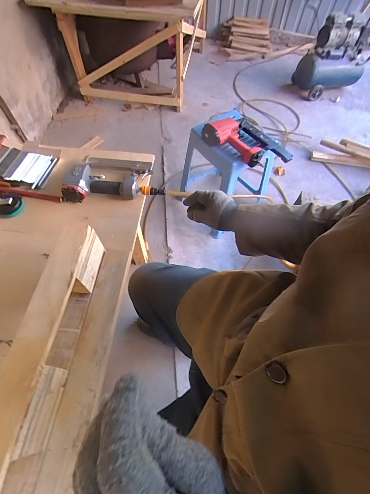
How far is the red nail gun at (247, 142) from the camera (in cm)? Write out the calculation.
Opposite edges: (209, 122), (287, 163)
True span ~ 36.0 cm
Span in pixels = sqrt((287 - 209)**2 + (163 - 122)**2) = 88 px
Focal length ~ 240 px
Distance = focal length * true span / span in pixels = 240 * 36.0 / 88 = 98.2 cm
